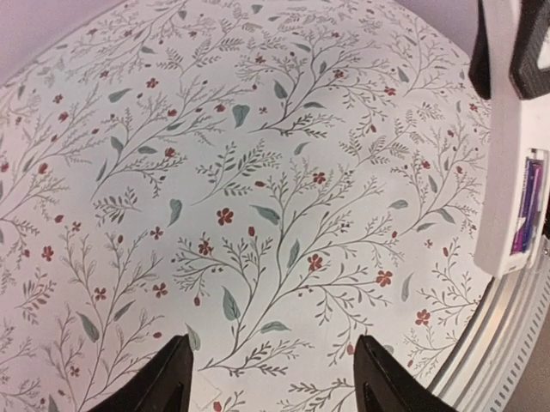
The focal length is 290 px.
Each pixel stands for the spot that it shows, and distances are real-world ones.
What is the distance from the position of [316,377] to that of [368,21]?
524 millimetres

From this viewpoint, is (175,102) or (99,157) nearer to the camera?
(99,157)

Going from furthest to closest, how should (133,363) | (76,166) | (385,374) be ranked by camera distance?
(76,166) → (133,363) → (385,374)

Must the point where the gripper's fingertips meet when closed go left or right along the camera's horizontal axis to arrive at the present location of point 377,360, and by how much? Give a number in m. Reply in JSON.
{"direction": "right", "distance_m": 0.030}

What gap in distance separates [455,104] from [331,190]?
27.0cm

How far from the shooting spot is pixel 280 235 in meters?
0.277

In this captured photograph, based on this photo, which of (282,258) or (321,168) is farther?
(321,168)

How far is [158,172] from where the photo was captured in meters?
0.287

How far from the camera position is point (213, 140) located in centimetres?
30.6

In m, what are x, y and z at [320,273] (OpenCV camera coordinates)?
(0.045, 0.067, 0.268)

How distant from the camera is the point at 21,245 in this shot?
0.789 ft

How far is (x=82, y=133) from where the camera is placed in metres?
0.294

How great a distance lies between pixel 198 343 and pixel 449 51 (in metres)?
0.595

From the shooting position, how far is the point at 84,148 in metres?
0.288

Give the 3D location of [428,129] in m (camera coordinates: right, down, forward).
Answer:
(0.208, -0.097, 0.347)

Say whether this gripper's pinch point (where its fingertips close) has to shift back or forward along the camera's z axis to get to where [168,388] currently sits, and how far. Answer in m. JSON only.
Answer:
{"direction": "back", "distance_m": 0.024}

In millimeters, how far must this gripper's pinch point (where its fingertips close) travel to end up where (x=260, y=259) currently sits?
175

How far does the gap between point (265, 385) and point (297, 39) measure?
43.0 cm

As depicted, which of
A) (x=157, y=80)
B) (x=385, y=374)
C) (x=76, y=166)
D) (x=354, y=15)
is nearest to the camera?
(x=385, y=374)

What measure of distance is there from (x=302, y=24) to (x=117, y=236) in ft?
1.278

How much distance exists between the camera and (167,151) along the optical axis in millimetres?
296

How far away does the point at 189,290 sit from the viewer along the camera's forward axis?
250mm

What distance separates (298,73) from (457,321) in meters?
0.356

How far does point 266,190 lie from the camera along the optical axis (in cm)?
29.1

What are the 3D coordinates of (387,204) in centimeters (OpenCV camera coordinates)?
(12.3, 0.3, 30.0)

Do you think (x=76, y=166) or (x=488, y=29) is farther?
(x=76, y=166)

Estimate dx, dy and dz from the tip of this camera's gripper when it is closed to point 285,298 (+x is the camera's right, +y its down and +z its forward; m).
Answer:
(0.011, 0.035, 0.164)
